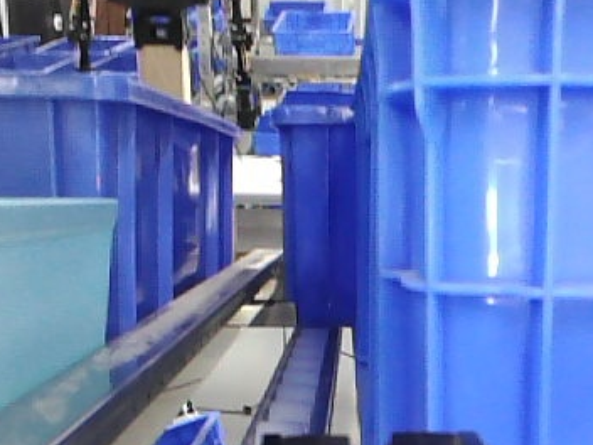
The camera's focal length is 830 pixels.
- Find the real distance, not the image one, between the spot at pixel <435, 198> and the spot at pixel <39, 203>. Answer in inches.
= 9.1
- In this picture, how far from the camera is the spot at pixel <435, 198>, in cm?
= 22.3
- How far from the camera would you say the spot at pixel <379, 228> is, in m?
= 0.245
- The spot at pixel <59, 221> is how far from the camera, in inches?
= 16.6
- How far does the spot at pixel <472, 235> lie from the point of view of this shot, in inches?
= 8.9
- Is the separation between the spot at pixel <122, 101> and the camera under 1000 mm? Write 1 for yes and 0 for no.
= 1
